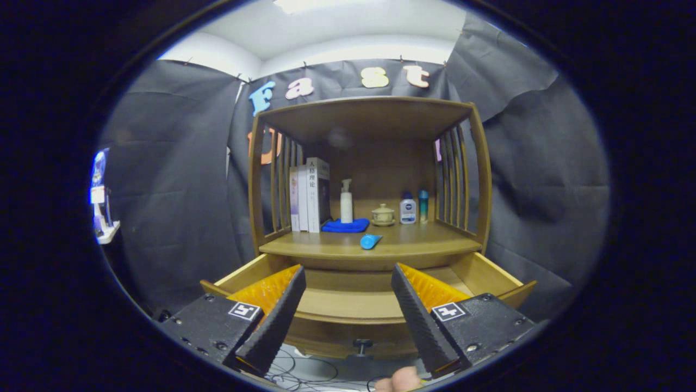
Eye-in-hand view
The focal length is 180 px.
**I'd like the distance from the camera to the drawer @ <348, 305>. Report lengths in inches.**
11.9 in.

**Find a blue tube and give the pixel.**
<371, 242>

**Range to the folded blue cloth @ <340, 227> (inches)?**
21.6 in.

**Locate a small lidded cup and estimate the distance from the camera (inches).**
<384, 214>, 23.4 in

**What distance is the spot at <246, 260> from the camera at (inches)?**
39.5 in.

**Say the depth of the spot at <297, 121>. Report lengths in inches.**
17.0 in.

